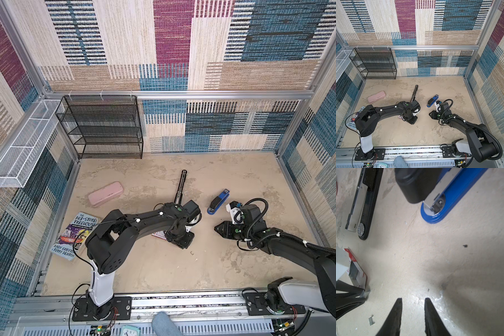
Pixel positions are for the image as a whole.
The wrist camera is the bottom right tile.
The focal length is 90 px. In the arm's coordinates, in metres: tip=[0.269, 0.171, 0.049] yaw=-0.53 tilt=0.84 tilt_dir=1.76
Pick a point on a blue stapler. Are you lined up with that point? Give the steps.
Blue stapler: at (458, 189)
Where the gripper would land if lowered vertically: (428, 295)
Offset right in the picture: about 0.045 m
Offset up in the picture: about 0.111 m
Picture right, in the arm's axes = (cos(yaw), sin(yaw)) = (cos(-0.53), sin(-0.53)) = (0.863, -0.506)
Picture up, in the arm's axes = (-sin(yaw), cos(yaw)) = (0.506, 0.863)
Move = offset right * picture right + offset up * picture up = 0.045 * (0.863, -0.506) + 0.111 * (0.506, 0.863) = (0.095, 0.073) m
New position = tip + move = (0.269, 0.171) + (0.095, 0.073) = (0.364, 0.244) m
Length of the move = sqrt(0.095^2 + 0.073^2) = 0.120 m
Lined up (within 0.02 m)? 0.120 >= 0.02, so no
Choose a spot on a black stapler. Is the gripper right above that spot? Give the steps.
Black stapler: at (370, 204)
Where the gripper would land if lowered vertically: (428, 295)
Offset right in the picture: about -0.128 m
Offset up in the picture: about 0.159 m
Picture right, in the arm's axes = (cos(yaw), sin(yaw)) = (cos(-0.53), sin(-0.53)) = (0.863, -0.506)
Picture up, in the arm's axes = (-sin(yaw), cos(yaw)) = (0.506, 0.863)
Move = offset right * picture right + offset up * picture up = -0.128 * (0.863, -0.506) + 0.159 * (0.506, 0.863) = (-0.030, 0.202) m
New position = tip + move = (0.269, 0.171) + (-0.030, 0.202) = (0.239, 0.373) m
Length of the move = sqrt((-0.030)^2 + 0.202^2) = 0.204 m
Lined up (within 0.02 m)? 0.204 >= 0.02, so no
